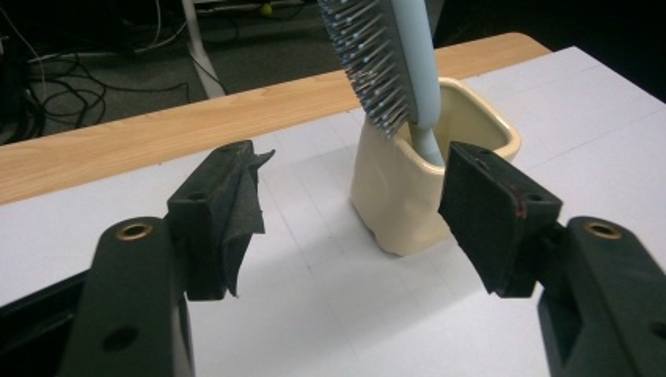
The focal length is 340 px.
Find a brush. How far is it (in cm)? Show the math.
Position in the image: (377, 29)
Edges: (353, 88), (435, 73)
Size in pixels = sqrt((435 - 353)**2 + (88 - 73)**2) = 83 px
Real size ~ 4.4 cm
Distance from the camera = focal length * real size / size in pixels = 340 * 4.4 / 83 = 18.0 cm
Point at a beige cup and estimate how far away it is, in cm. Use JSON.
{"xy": [396, 183], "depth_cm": 21.5}
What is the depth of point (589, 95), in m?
0.448
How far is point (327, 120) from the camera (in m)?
0.370
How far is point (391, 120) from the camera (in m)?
0.194
